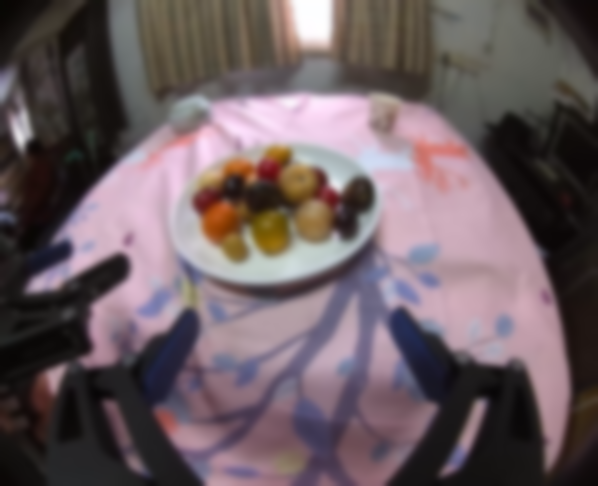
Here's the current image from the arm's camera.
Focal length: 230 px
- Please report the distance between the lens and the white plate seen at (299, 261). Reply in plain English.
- Estimated at 232 millimeters.
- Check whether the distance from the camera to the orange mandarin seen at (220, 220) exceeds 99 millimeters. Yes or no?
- Yes
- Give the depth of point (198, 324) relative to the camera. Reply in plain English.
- About 109 millimeters.
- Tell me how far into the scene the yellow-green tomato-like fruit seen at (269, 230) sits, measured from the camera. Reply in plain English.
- Around 226 millimeters.
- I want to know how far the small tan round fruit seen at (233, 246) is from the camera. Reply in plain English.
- That's 227 millimeters.
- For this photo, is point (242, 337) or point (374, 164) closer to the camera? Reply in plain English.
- Point (242, 337) is in front.
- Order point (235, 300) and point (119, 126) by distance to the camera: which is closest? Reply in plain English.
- That would be point (235, 300).
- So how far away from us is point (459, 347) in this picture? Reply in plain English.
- Around 156 millimeters.
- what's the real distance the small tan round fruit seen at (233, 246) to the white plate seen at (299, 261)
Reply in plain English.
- approx 68 millimeters
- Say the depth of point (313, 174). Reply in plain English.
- I'd say 247 millimeters.
